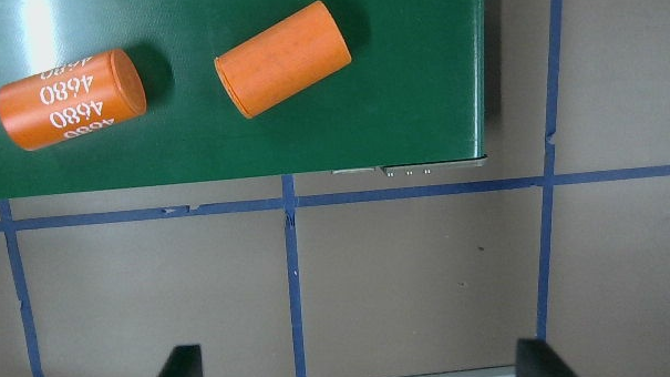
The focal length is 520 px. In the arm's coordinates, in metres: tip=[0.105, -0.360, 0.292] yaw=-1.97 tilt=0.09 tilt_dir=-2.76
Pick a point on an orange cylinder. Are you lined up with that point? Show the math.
Orange cylinder: at (301, 50)
Going straight down, the gripper lands at: (311, 175)
Gap right in the picture ≈ -0.008 m
Gap up in the picture ≈ 0.102 m
Picture right, in the arm's axes = (cos(yaw), sin(yaw)) = (cos(-1.97), sin(-1.97)) = (-0.389, -0.921)
Picture up, in the arm's axes = (-sin(yaw), cos(yaw)) = (0.921, -0.389)
Move = gap right × picture right + gap up × picture up = -0.008 × (-0.389, -0.921) + 0.102 × (0.921, -0.389) = (0.097, -0.032) m
Goal = tip + move = (0.105, -0.360) + (0.097, -0.032) = (0.202, -0.392) m
Length of the move = √(0.097² + (-0.032)²) = 0.102 m
Lined up (within 0.02 m)? 0.102 ≥ 0.02, so no
